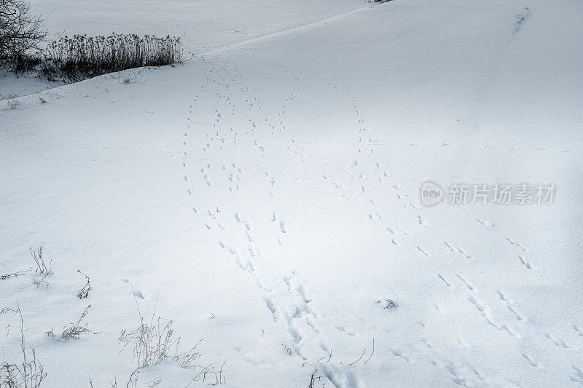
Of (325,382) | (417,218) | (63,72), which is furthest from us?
(63,72)

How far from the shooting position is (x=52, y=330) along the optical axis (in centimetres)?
307

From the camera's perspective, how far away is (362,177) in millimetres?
6957

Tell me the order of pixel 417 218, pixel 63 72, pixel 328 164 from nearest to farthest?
pixel 417 218
pixel 328 164
pixel 63 72

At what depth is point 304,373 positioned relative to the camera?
10.1 feet

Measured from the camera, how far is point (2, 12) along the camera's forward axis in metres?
14.6

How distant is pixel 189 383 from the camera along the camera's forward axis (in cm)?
275

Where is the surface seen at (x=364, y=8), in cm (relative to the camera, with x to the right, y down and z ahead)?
(472, -1199, 2436)

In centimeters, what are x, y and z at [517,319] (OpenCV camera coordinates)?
(227, 126, 379)

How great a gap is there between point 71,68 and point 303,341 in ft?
49.5

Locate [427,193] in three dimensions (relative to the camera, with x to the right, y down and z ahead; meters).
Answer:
(2.28, -0.01, 6.32)

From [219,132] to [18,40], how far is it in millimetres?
12108

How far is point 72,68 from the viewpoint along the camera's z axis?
1434 cm

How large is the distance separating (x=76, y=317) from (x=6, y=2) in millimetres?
17273

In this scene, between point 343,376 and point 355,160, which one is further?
point 355,160

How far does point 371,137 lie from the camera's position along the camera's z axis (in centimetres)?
859

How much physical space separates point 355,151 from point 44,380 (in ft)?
21.5

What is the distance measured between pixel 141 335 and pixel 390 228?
11.6ft

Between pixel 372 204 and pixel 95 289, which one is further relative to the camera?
pixel 372 204

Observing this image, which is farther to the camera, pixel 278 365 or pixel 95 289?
pixel 95 289

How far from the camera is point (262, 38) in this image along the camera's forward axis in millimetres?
19625

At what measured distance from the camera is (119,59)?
48.4ft

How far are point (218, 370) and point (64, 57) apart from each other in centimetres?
1721
